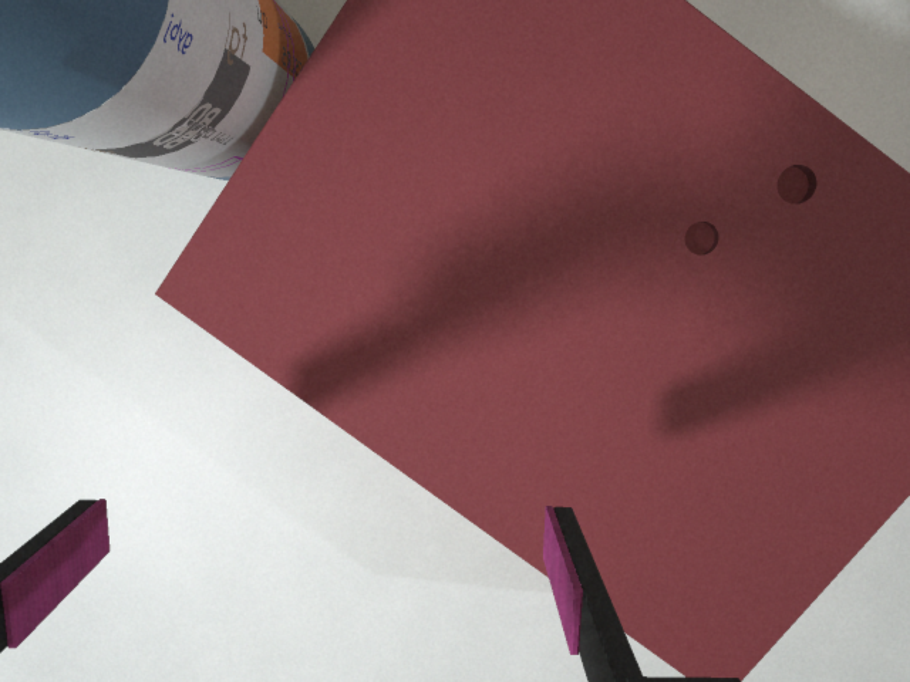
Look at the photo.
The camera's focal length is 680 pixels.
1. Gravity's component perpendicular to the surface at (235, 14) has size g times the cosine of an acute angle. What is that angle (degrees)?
about 90 degrees
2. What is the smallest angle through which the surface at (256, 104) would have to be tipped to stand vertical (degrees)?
about 0 degrees
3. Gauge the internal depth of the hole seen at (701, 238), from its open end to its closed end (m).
about 0.003 metres
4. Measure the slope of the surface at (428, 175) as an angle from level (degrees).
about 0 degrees
